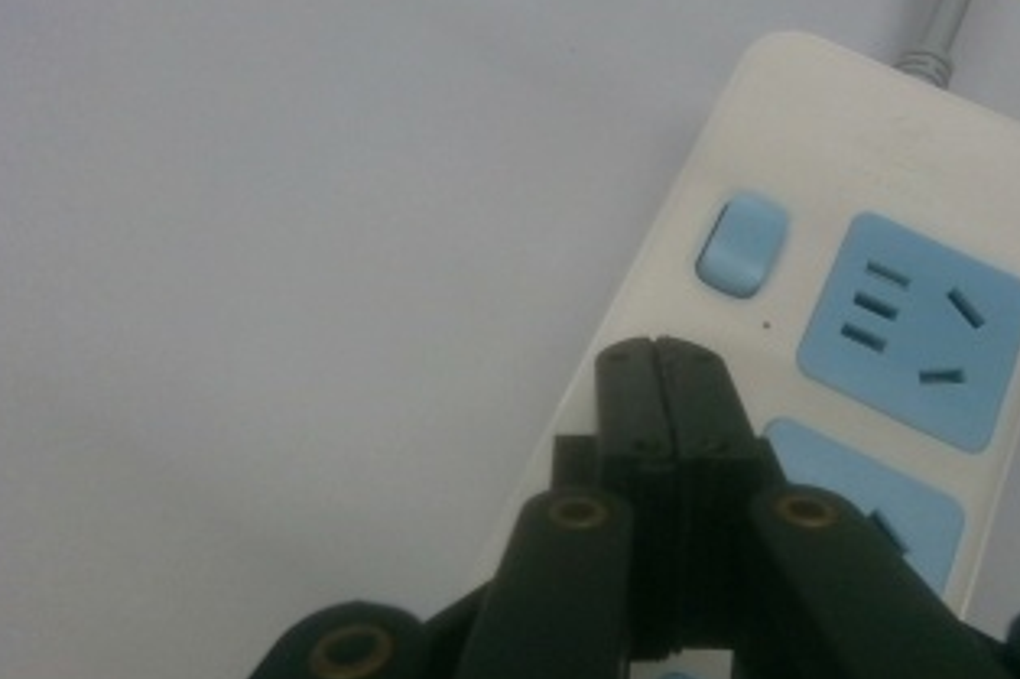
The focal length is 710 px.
Q: I'm curious how wide the light blue switch is.
A: 0.013 m
